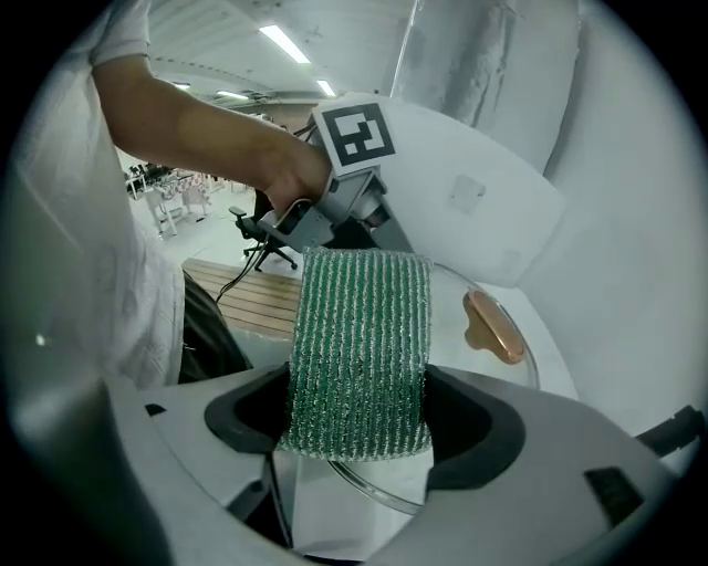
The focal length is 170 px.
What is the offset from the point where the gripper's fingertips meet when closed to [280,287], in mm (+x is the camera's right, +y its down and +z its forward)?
(-646, -8, 1252)

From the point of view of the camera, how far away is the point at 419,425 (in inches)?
2.66

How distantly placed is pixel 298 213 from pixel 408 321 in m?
0.150

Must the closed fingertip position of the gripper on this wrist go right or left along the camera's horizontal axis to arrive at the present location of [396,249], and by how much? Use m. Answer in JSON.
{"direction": "right", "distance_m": 0.052}

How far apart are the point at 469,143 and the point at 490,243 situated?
18.8 cm

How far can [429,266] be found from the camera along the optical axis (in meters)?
0.098

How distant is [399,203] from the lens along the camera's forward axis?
249 millimetres

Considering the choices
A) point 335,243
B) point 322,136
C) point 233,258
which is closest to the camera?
point 322,136

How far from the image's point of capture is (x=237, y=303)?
1137 millimetres

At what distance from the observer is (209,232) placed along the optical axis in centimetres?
203.9

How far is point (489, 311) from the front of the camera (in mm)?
122

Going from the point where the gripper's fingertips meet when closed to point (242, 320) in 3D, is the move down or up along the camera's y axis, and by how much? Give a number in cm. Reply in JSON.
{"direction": "down", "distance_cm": 21.1}

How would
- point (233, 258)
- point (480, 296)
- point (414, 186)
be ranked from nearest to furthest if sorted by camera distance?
point (480, 296)
point (414, 186)
point (233, 258)

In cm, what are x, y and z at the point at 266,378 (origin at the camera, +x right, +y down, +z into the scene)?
(-3.9, 4.2, 6.2)

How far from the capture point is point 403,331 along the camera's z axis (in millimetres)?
84

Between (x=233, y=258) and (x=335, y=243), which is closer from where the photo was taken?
(x=335, y=243)

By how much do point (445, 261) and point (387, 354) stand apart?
0.951ft

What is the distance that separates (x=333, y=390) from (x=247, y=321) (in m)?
1.245

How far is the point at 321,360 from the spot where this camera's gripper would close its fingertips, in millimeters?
32

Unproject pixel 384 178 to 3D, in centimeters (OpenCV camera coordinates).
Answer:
(4.2, -15.7, 22.5)

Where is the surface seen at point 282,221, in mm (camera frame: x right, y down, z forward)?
(-77, -64, 160)

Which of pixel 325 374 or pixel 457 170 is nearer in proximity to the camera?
pixel 325 374

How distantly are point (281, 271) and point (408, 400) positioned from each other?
1807 millimetres

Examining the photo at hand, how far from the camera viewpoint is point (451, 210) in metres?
0.244

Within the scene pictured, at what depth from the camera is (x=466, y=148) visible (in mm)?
179

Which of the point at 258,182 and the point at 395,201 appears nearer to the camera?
the point at 258,182
